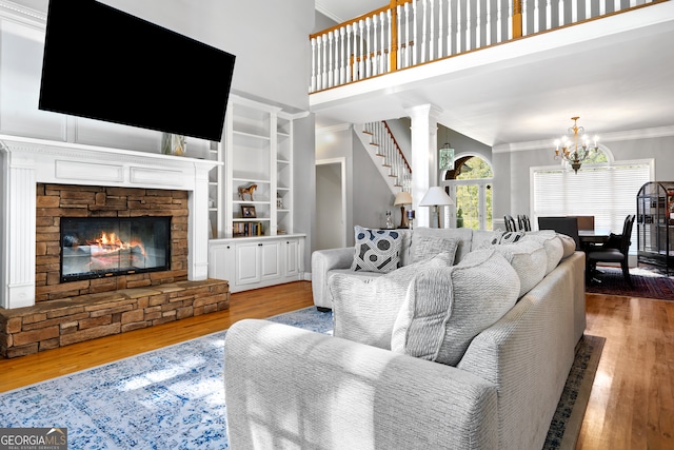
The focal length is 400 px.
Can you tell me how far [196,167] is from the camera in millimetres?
4355

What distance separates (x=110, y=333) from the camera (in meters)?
3.29

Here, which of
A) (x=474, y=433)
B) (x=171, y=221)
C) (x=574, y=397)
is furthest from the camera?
(x=171, y=221)

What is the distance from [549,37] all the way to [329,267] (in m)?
3.17

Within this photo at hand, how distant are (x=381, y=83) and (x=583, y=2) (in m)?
2.93

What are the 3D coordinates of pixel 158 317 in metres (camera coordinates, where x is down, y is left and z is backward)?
(0.85, 1.63, -3.62)

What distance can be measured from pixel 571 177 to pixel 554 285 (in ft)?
24.9

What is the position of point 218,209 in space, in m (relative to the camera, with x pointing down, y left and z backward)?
(-0.20, 1.53, -5.11)

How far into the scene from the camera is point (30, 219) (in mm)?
3189

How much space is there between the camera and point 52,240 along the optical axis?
3.35 m

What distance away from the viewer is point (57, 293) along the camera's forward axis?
11.1 feet

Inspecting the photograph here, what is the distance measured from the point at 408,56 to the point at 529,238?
340cm

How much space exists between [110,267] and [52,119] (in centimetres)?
142

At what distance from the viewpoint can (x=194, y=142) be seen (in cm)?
466

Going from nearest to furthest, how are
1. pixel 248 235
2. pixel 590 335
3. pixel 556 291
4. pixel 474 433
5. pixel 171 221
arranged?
pixel 474 433 → pixel 556 291 → pixel 590 335 → pixel 171 221 → pixel 248 235

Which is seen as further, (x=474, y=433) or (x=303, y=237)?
(x=303, y=237)

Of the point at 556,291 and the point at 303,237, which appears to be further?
the point at 303,237

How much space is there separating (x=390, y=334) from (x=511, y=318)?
0.37m

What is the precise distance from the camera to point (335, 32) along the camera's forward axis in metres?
5.75

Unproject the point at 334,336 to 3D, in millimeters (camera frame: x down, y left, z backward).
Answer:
(364, 9, -1292)

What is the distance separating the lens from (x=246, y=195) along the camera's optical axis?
5.62m

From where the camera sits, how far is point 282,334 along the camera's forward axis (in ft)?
4.04
